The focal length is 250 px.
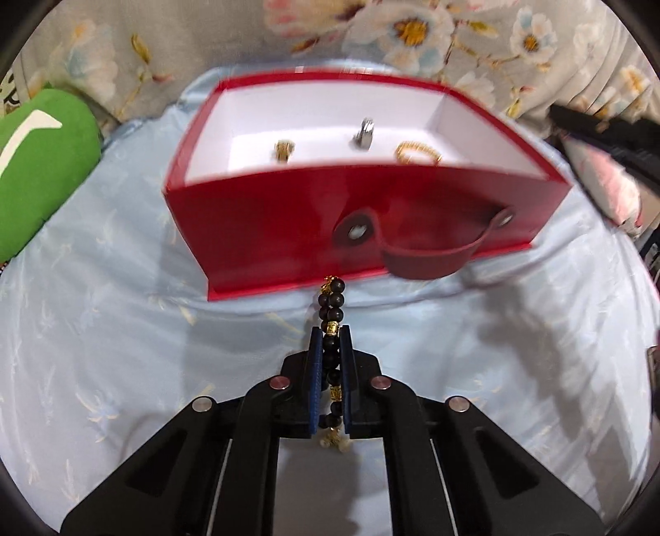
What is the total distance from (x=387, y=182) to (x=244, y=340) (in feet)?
0.395

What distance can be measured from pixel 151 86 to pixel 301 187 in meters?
0.452

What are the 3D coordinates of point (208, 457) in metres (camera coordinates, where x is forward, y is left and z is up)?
(0.046, 0.031, -0.049)

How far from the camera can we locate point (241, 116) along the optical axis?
0.882 ft

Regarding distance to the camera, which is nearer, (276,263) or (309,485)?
(309,485)

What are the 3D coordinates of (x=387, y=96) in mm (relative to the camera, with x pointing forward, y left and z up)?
(288, -80, 238)

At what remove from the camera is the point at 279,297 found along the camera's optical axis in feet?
0.538

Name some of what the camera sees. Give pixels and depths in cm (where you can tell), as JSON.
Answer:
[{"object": "red box", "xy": [264, 231], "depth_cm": 12.7}, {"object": "blue cloth", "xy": [103, 330]}, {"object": "dark bracelet", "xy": [333, 326]}]

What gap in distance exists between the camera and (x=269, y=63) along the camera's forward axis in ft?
1.087

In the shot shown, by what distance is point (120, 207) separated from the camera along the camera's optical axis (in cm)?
20.6

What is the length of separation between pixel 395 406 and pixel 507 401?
0.134m

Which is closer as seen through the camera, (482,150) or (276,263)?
(276,263)

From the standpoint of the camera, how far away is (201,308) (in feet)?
0.505

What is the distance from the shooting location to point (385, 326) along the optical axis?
6.14 inches

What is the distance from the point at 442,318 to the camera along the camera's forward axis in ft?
0.530

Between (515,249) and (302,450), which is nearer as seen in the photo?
(302,450)

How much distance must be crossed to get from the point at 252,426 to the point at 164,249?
0.183 m

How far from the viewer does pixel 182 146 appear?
11.7 centimetres
